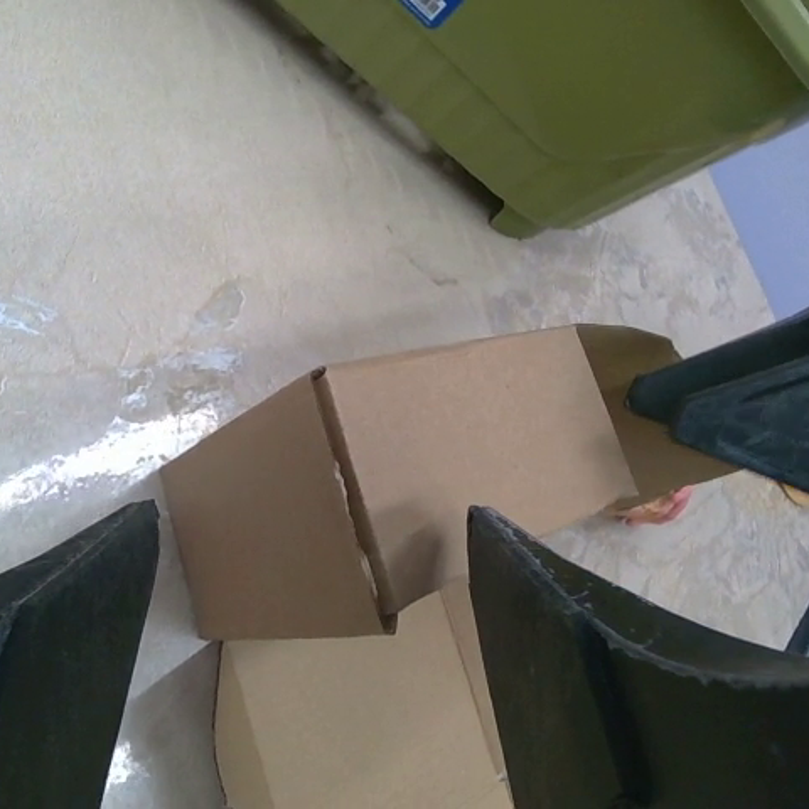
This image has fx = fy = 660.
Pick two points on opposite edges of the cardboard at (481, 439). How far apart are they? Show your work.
Real size ≈ 19.4 cm
Edges: (188, 579), (672, 349)
Size in pixels = √((672 - 188)² + (579 - 349)²) = 536 px
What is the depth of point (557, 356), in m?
0.203
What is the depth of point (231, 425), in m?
0.182
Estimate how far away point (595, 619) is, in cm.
8.3
